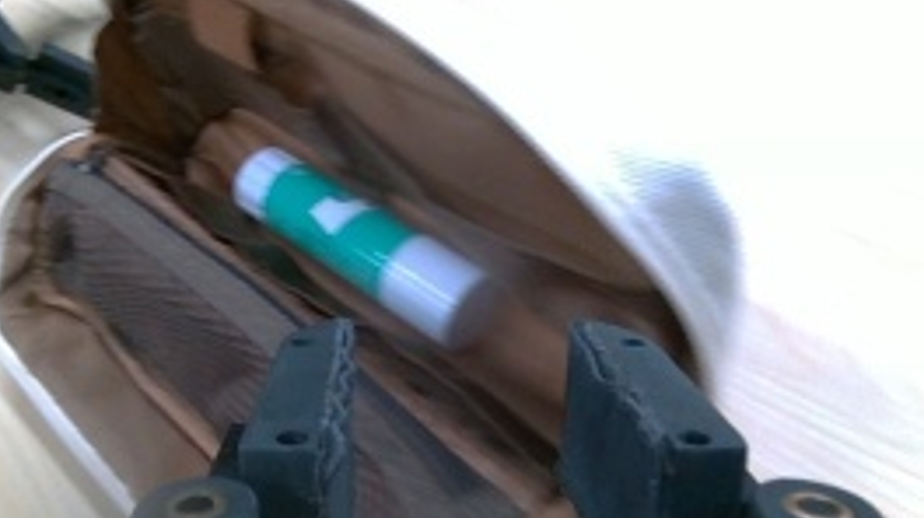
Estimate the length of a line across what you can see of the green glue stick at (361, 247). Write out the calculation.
Real size: about 2.1 cm
Edges: (343, 275), (386, 211)
Size in pixels = sqrt((386 - 343)^2 + (275 - 211)^2) = 77 px
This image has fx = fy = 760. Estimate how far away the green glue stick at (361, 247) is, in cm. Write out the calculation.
Depth = focal length * real size / size in pixels = 760 * 2.1 / 77 = 20.7 cm
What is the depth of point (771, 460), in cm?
20.2
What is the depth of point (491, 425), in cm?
19.6
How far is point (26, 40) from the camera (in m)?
0.393
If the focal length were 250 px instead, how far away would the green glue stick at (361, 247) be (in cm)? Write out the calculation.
Depth = focal length * real size / size in pixels = 250 * 2.1 / 77 = 6.8 cm
